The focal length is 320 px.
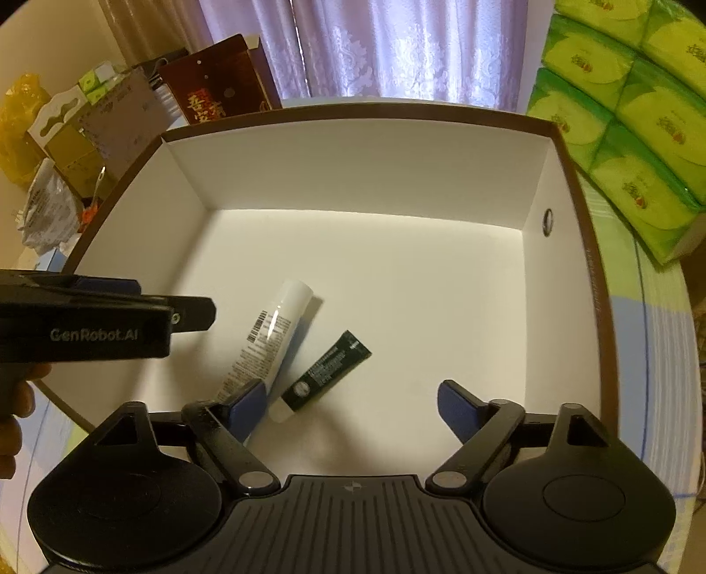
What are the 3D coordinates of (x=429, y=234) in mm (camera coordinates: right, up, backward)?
(70, 63, -283)

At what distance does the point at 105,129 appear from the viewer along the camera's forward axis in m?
0.75

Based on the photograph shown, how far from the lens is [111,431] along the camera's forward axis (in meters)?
0.07

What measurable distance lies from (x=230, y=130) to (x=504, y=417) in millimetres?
282

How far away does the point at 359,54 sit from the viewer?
1.02 meters

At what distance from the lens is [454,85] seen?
1.02m

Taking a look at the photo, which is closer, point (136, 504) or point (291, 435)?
point (136, 504)

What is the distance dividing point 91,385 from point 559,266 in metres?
0.36

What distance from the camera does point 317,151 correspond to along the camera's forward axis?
0.25 m

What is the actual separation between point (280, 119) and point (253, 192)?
0.10 metres

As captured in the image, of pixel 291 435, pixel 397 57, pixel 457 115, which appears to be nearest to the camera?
pixel 457 115

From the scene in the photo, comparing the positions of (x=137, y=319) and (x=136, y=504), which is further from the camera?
(x=137, y=319)

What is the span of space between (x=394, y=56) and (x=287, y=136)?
3.761 feet

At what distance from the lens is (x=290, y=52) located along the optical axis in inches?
40.13

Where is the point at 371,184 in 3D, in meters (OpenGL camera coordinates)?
(0.018, 0.104, -0.271)

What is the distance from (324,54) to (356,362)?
131.1 cm

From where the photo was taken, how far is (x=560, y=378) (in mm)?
151

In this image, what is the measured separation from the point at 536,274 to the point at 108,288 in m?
0.31

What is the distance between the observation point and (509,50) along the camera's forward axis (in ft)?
2.60

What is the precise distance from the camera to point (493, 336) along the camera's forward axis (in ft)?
0.76

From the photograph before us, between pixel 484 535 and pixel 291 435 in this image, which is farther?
pixel 291 435

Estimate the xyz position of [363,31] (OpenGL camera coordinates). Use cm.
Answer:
(4.8, 103.9, -93.2)

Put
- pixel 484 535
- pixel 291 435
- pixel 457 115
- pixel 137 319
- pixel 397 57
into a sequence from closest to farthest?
pixel 484 535 → pixel 137 319 → pixel 457 115 → pixel 291 435 → pixel 397 57
